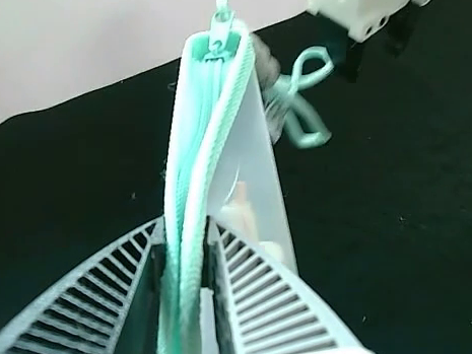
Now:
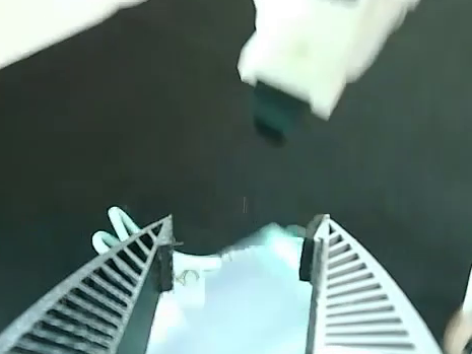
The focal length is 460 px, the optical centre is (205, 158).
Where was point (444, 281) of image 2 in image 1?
out of view
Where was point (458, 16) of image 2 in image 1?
out of view
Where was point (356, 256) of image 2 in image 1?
on the gripper
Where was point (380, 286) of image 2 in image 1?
on the gripper
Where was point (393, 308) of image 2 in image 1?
on the gripper
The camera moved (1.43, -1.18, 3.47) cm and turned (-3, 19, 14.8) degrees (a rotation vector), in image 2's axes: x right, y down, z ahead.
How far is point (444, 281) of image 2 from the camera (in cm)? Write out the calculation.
Same point in image 1: out of view, so can't triangulate
Depth ≈ 32.4 cm
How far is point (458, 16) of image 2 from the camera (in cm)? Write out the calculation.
Same point in image 1: out of view, so can't triangulate
Depth ≈ 52.3 cm
